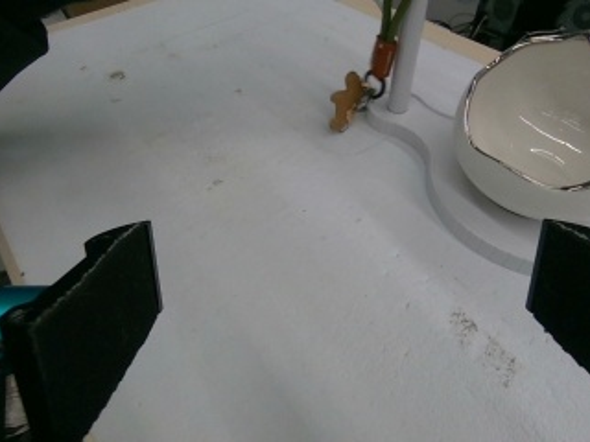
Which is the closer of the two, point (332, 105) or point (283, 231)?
point (283, 231)

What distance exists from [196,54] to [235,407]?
432 mm

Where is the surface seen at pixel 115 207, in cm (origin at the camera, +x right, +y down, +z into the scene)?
(-15.1, -1.2, 33.8)

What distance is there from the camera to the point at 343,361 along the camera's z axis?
0.802 feet

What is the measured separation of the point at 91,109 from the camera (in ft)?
1.424

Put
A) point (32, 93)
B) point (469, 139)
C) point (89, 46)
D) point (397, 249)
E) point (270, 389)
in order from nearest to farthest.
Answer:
point (270, 389) → point (469, 139) → point (397, 249) → point (32, 93) → point (89, 46)

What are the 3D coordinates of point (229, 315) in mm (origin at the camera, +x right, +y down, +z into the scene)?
(-43, 63, 268)

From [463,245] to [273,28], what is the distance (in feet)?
1.332

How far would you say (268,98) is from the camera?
435 millimetres

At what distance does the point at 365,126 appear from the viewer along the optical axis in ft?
1.298

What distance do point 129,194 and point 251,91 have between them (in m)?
0.182

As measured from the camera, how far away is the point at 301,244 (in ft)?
1.000

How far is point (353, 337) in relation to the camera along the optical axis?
0.255 meters

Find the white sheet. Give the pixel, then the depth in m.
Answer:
[279, 277], 0.286 m

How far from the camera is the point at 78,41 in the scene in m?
0.542

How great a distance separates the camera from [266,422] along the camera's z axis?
8.83 inches

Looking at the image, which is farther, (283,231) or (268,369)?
(283,231)

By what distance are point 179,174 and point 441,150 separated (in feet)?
0.762
